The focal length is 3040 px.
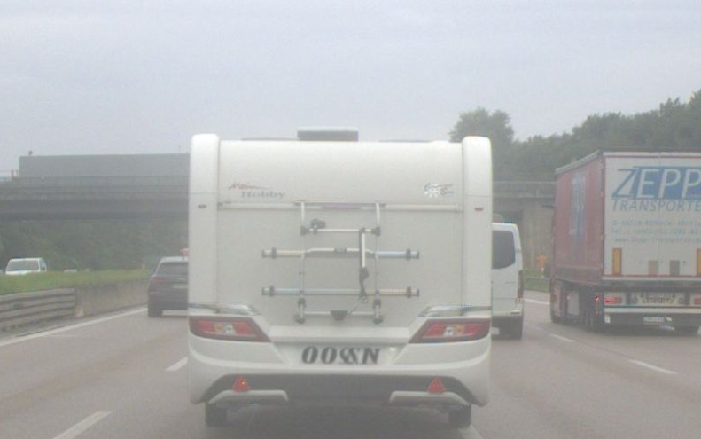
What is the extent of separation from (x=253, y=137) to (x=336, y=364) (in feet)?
6.16

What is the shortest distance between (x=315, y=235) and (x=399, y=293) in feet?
2.67

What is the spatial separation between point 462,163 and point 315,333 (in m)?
1.71

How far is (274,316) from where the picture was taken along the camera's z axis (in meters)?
23.1

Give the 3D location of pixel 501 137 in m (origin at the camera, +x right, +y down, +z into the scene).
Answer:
(1.16, -0.62, 23.35)

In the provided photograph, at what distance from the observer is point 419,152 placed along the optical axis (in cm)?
2322

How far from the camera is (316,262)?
23.1 metres

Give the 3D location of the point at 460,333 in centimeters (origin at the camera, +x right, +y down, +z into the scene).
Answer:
(83, 85, 2302)

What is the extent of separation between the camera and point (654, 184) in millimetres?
64570

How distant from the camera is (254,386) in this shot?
74.6ft

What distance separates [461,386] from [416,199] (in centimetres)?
147

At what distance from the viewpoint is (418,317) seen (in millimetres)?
23128

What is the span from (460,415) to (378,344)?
0.94m

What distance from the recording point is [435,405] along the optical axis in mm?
26091

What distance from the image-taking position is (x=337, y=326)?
2309cm

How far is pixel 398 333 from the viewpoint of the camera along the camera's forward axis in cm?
2307

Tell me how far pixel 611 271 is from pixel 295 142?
46.3 m

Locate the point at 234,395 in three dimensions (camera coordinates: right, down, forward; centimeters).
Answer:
(-87, 132, 2291)
